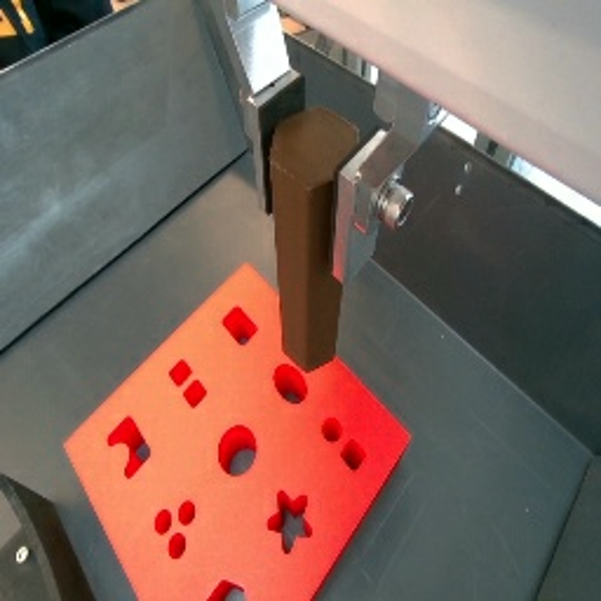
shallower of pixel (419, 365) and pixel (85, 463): Pixel (85, 463).
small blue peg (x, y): No small blue peg visible.
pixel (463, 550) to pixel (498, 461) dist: 8.0 cm.
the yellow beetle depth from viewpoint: Yellow beetle not found.
